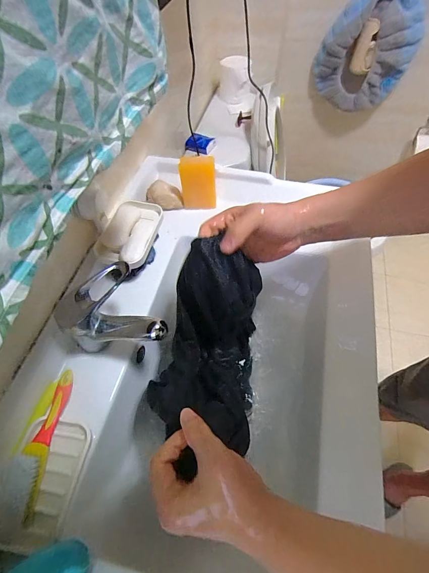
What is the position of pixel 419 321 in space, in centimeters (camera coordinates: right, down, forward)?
(92.4, 15.8, 134.3)

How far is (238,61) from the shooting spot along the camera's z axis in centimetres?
95.0

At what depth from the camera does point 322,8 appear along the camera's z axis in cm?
104.7

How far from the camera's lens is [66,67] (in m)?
0.167

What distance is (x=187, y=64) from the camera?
0.907 metres

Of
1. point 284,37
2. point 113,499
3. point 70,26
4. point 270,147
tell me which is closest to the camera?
point 70,26

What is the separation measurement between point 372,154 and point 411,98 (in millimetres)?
234

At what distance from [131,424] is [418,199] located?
507 millimetres

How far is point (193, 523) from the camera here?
9.71 inches

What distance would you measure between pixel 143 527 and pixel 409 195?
521mm

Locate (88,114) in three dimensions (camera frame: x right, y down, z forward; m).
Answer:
(-0.081, -0.110, 0.192)

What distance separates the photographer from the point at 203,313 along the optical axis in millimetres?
430

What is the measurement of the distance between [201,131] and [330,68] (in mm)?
634

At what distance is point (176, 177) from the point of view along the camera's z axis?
64.0cm

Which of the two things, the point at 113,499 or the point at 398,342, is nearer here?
the point at 113,499

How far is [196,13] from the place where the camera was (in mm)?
958

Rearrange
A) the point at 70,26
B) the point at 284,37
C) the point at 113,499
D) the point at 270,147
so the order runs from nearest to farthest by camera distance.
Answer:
the point at 70,26 < the point at 113,499 < the point at 270,147 < the point at 284,37

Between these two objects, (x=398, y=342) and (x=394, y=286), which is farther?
(x=394, y=286)

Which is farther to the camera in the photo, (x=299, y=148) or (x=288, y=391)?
(x=299, y=148)

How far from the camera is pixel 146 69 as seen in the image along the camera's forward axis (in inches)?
9.50

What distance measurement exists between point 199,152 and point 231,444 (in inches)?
29.94

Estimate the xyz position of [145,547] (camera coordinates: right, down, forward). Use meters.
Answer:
(-0.081, 0.308, 0.351)

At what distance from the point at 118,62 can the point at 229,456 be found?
12.76 inches
